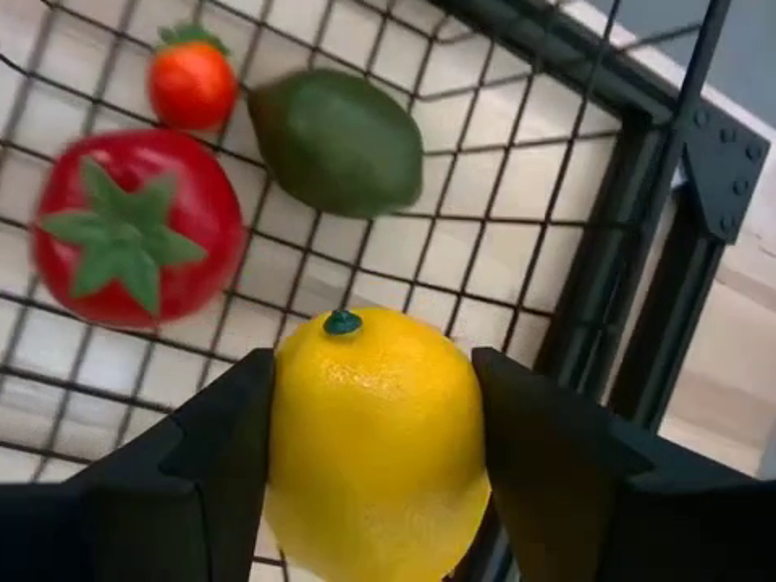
Using depth, how far is the red tomato at (138, 156) from the green fruit at (340, 136)? (in centimeters) -> 6.9cm.
What gripper opening do I need for the red tomato at (138, 156)? (in centimeters) -> 6.4cm.
How wide do my fingers need to spread to hold the green fruit at (340, 136)? (in centimeters) -> 5.7cm.
Given the lemon at (379, 484) and the green fruit at (340, 136), return the one farther from the camera. -> The green fruit.
